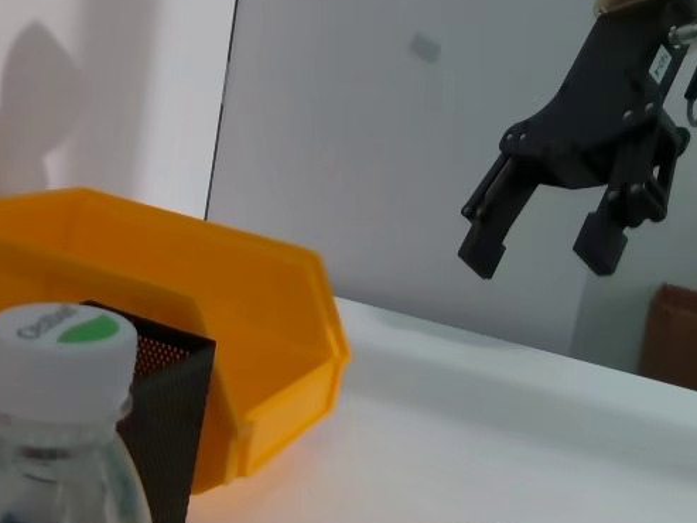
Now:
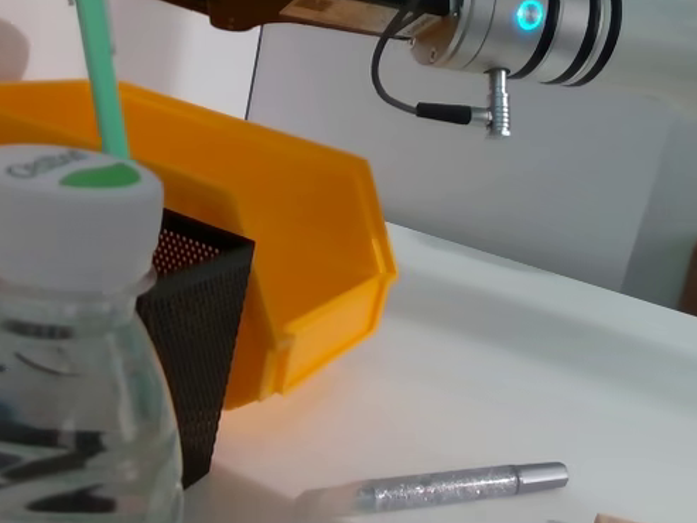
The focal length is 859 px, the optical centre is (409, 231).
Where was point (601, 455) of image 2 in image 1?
[544, 516]
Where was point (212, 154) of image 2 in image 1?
[175, 254]
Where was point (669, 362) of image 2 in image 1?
[610, 422]
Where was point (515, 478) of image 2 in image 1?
out of view
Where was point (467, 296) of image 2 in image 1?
[421, 369]
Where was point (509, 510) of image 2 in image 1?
out of view
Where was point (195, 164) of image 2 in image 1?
[160, 264]
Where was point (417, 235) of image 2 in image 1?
[374, 311]
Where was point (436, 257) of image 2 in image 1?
[391, 333]
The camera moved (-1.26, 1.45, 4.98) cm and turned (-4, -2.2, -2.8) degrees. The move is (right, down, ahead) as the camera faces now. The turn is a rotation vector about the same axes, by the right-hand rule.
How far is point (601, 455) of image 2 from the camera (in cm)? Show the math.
In image 1: (544, 516)
Lens distortion: small
Corrected for the turn = (544, 516) rotated by (4, 2.2, 2.8) degrees = (562, 459)
Disparity in x = 562 - 601 = -39 px
Pixels from centre = 562 - 409 = 153 px
Depth = (focal length * move right - pixels from centre * move ahead) / disparity = (859 * (-1.26) - 153 * 4.98) / (-39) = (-1082.34 - 761.94) / (-39) = -1844.28 / (-39) = 47.3 cm
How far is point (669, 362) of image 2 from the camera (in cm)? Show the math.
In image 1: (610, 422)
Lens distortion: small
Corrected for the turn = (610, 422) rotated by (4, 2.2, 2.8) degrees = (634, 372)
Disparity in x = 634 - 669 = -35 px
Pixels from centre = 634 - 409 = 225 px
Depth = (focal length * move right - pixels from centre * move ahead) / disparity = (859 * (-1.26) - 225 * 4.98) / (-35) = (-1082.34 - 1120.5) / (-35) = -2202.84 / (-35) = 62.9 cm
